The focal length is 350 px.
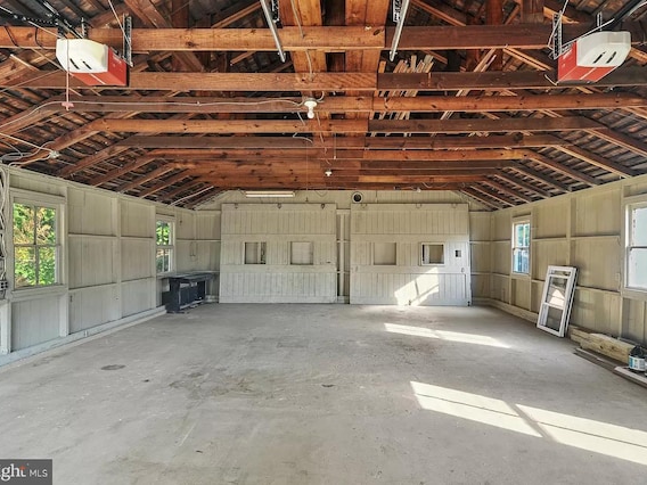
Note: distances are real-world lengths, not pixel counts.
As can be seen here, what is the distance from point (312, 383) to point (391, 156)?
4.23m

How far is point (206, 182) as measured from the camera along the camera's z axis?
30.6 ft

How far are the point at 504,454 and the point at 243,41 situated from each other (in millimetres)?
3934

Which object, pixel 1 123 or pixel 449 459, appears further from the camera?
pixel 1 123

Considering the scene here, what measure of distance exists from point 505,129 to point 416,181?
4.15 metres

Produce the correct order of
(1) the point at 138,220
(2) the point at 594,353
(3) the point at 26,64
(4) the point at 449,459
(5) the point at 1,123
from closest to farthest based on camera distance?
(4) the point at 449,459 < (3) the point at 26,64 < (5) the point at 1,123 < (2) the point at 594,353 < (1) the point at 138,220

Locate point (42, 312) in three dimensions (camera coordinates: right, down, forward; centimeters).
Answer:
(-433, 108, 562)

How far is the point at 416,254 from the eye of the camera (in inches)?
397

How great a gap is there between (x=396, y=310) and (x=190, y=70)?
7423mm

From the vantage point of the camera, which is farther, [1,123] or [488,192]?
[488,192]

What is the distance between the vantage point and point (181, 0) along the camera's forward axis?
132 inches

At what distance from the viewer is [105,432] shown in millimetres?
3119

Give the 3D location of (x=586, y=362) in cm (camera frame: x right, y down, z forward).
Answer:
(385, 176, 496)

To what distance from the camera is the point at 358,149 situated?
6.24 m

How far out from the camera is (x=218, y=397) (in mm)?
3825

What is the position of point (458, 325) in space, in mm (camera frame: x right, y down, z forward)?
(2936, 1789, 7472)

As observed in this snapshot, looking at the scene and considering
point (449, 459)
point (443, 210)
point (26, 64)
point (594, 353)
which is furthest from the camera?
point (443, 210)

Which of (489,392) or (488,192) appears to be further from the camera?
(488,192)

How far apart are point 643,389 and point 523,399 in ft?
5.20

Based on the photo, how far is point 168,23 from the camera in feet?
10.1

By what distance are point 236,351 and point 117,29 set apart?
4.37m

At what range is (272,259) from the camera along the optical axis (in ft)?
34.6

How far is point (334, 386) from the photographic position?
13.5ft
